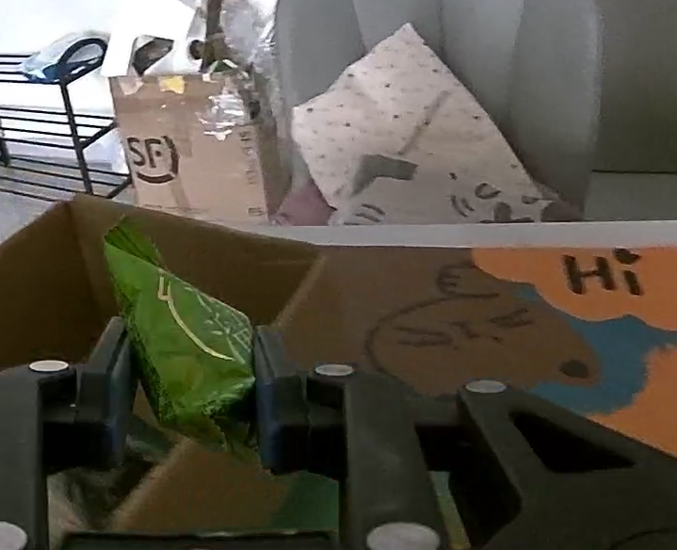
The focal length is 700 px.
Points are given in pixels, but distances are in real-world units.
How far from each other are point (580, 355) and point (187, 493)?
0.816 feet

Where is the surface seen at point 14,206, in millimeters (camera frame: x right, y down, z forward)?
(-1011, -200, 2040)

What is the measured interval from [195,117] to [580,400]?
1.514 metres

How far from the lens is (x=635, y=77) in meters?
1.796

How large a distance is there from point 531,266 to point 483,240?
44 mm

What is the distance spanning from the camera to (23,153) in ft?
7.360

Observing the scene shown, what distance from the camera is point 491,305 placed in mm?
427

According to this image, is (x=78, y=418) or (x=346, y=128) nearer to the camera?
(x=78, y=418)

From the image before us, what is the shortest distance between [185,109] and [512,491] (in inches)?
68.37

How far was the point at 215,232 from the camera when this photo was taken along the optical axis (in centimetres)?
32.3

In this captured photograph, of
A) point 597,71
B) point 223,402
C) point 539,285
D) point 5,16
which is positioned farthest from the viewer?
point 5,16

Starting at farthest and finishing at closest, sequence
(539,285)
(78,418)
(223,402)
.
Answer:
(539,285)
(223,402)
(78,418)

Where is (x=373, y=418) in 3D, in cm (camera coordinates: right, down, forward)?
(0.5, 1.8, 8.8)

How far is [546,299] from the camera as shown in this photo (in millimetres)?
427

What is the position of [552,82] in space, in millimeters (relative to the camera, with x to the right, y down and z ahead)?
(302, -252, 916)

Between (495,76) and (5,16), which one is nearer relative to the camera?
(495,76)

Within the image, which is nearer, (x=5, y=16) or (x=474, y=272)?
(x=474, y=272)

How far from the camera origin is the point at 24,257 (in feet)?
1.081

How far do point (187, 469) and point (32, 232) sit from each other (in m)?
0.176

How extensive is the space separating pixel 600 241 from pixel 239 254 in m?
0.273

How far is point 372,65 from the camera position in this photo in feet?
3.145

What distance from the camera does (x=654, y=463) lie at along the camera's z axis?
0.073 m

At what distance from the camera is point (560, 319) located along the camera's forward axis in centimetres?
41.1
